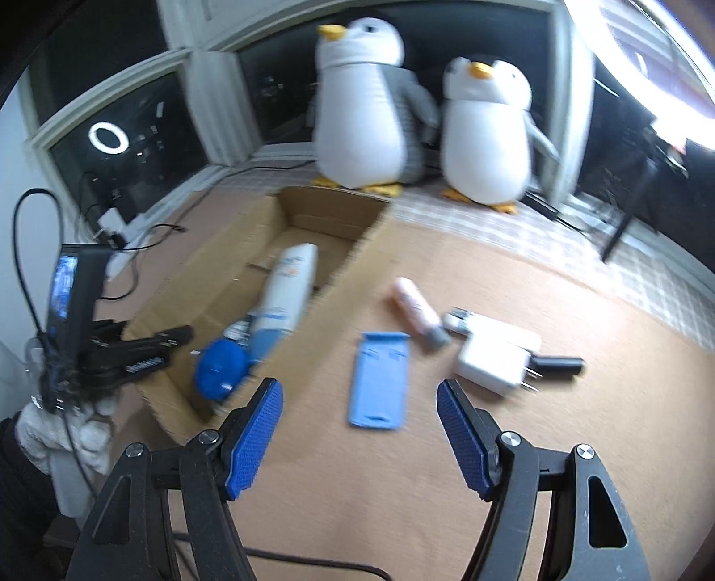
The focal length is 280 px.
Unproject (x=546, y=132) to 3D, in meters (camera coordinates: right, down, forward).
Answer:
(0.271, -0.257, 0.267)

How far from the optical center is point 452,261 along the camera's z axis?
0.905ft

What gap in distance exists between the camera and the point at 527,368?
0.18 m

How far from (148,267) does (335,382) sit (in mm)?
405

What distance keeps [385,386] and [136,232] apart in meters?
0.57

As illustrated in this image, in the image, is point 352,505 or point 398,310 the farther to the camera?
point 398,310

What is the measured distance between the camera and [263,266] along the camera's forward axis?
0.991 ft

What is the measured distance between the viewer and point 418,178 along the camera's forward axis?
368 mm

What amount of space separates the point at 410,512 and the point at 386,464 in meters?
0.04

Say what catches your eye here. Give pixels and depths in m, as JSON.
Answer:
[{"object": "open brown cardboard box", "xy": [224, 264], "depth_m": 0.284}, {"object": "pink tube", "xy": [418, 313], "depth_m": 0.222}, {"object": "tan cork-like floor mat", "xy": [581, 425], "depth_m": 0.153}]

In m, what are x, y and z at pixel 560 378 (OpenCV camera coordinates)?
(0.168, 0.056, 0.181)

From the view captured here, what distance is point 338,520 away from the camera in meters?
0.15

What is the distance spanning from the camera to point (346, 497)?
158 millimetres

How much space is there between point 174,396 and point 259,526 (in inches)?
5.29

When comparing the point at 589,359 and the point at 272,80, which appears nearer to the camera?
the point at 589,359

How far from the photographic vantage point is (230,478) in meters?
0.06

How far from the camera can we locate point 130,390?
23.0 centimetres

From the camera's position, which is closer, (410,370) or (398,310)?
(410,370)
